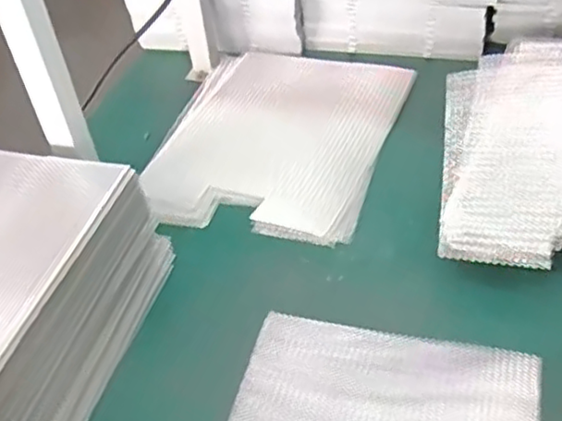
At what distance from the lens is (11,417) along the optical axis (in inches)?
19.49

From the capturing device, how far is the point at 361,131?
0.827 m

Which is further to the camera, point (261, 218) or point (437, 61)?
point (437, 61)

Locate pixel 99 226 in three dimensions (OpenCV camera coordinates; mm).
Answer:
(-157, 14, 583)

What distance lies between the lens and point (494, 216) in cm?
59.3

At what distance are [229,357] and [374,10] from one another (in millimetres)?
519

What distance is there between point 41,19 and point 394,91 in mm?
451

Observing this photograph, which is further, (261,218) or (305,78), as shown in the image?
(305,78)

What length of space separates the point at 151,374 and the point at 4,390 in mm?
177

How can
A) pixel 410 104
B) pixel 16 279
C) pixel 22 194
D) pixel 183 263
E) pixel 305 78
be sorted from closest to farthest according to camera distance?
pixel 16 279 → pixel 22 194 → pixel 183 263 → pixel 410 104 → pixel 305 78

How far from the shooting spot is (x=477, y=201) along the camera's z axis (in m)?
0.611

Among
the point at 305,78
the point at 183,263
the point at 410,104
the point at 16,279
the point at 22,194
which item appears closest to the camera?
the point at 16,279

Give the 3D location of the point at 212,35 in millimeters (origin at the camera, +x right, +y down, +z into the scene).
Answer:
(-98, -250, 958)

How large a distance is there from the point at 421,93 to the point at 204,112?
283 millimetres

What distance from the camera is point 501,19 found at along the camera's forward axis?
0.922 m

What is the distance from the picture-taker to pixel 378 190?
0.756m

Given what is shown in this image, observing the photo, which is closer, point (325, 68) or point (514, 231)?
point (514, 231)

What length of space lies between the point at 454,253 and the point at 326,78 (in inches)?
17.18

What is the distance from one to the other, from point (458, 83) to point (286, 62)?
291 millimetres

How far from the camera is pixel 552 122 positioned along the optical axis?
0.676 meters

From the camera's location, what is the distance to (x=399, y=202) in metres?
0.740

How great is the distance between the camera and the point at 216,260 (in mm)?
709

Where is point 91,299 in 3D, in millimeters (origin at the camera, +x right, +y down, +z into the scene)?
(-164, 77, 583)
